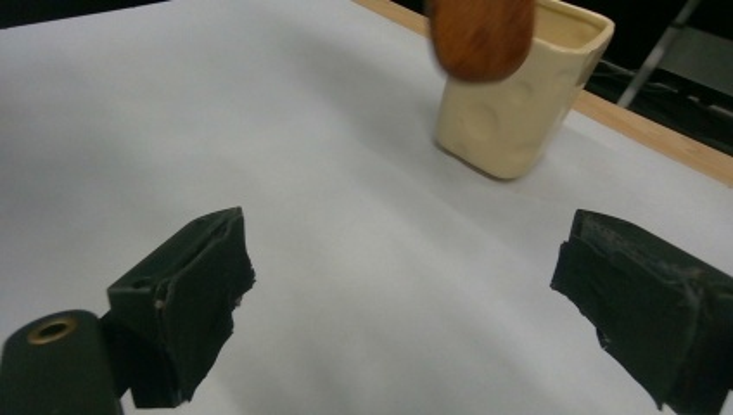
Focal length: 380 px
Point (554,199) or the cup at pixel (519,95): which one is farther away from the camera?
Given point (554,199) and the cup at pixel (519,95), the farther one from the lens is point (554,199).
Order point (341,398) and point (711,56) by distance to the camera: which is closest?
For point (341,398) versus point (711,56), closer to the camera is point (341,398).
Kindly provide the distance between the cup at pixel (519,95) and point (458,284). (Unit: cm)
The distance separating the cup at pixel (519,95) and point (458,284) is roughly 12.8cm.
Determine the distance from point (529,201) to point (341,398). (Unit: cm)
Going straight from point (529,201) to point (341,398) covers 19.9cm.
